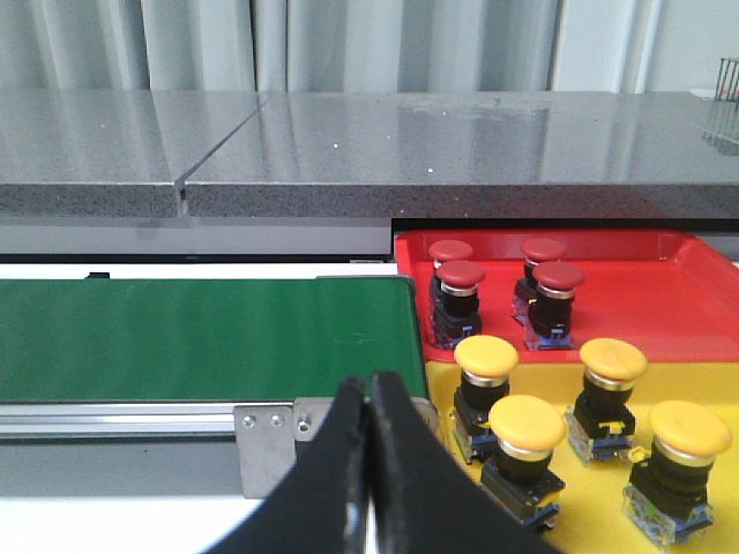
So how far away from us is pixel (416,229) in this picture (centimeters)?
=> 63.2 cm
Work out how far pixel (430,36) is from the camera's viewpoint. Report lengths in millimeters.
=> 1190 mm
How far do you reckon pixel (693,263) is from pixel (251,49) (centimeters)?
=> 90.8 cm
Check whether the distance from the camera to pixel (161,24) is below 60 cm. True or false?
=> false
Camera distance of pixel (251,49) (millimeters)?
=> 1151 mm
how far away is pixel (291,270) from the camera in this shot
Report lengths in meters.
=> 0.621 m
